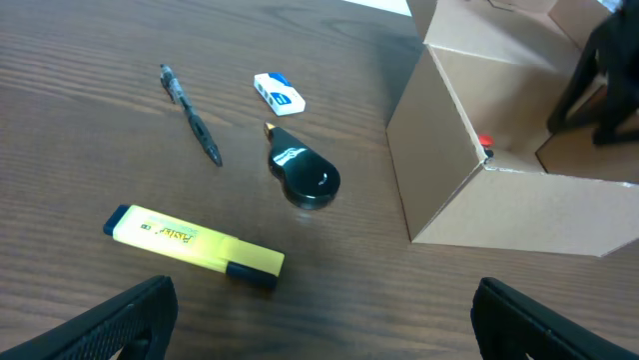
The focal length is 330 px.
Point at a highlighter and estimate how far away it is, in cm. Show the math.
Location: (150, 230)
Edge pixels: (109, 217), (279, 271)
Size in pixels = sqrt((279 - 109)^2 + (271 - 217)^2) = 178 px
Real size ≈ 11.5 cm
Distance = focal length * real size / size in pixels = 330 * 11.5 / 178 = 21.3 cm
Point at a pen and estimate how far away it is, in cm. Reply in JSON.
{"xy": [170, 81], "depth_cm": 30.7}
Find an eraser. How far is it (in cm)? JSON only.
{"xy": [281, 95], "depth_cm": 31.9}
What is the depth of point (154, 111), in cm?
29.0
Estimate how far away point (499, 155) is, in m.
0.36
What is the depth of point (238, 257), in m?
0.21
